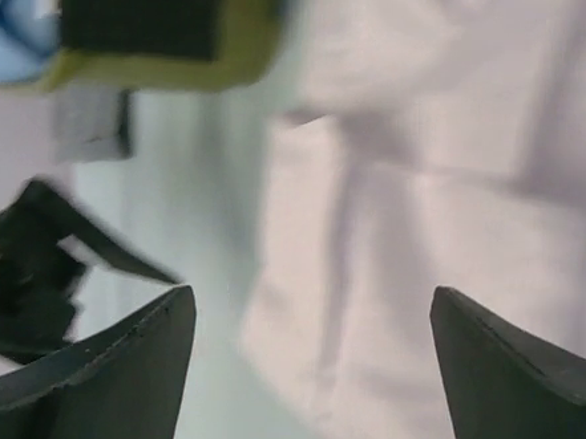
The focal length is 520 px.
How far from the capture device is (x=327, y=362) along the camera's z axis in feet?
1.28

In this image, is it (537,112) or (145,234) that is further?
(145,234)

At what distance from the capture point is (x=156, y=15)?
1.072 feet

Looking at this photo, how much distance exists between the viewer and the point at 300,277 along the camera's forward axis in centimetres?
41.4

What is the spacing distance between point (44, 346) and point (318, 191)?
0.22 metres

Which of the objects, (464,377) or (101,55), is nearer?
(464,377)

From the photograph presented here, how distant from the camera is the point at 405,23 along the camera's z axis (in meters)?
0.33

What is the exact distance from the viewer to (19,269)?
36.8cm

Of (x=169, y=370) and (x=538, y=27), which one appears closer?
(x=169, y=370)

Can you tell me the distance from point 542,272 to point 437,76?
0.13 meters

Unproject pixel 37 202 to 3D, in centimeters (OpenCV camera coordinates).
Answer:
(-18.2, -1.3, 37.8)

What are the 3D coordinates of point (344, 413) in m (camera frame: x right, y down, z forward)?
(0.039, 0.144, 0.383)

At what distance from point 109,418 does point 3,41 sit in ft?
1.56

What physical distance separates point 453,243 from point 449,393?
0.588ft

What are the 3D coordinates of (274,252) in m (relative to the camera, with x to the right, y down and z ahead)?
(-0.016, 0.027, 0.447)

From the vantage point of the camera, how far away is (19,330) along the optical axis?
35.4cm

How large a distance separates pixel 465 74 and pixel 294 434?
12.64 inches

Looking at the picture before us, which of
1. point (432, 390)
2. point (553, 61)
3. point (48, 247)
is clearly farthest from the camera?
point (48, 247)

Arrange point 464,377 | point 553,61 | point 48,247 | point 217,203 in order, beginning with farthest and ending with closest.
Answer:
1. point 217,203
2. point 48,247
3. point 553,61
4. point 464,377

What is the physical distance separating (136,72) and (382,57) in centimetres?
16.5

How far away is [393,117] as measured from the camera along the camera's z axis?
330 millimetres

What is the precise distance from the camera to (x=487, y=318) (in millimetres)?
109

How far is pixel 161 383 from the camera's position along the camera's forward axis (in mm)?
115
